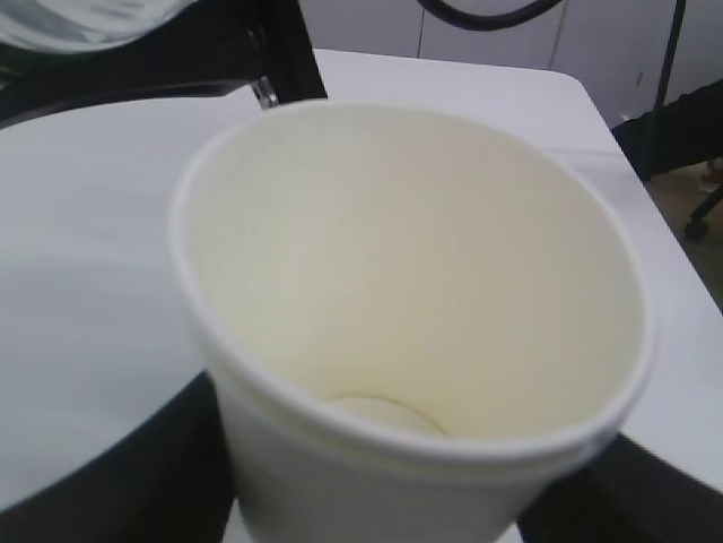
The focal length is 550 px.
* **the chair wheel seen at (695, 230) distance from lens:** 1681 mm.
* **distance from pixel (42, 474) to the chair wheel seen at (695, 230):** 1863 mm.
* **nearer the camera, pixel (594, 164) or pixel (140, 420):** Pixel (140, 420).
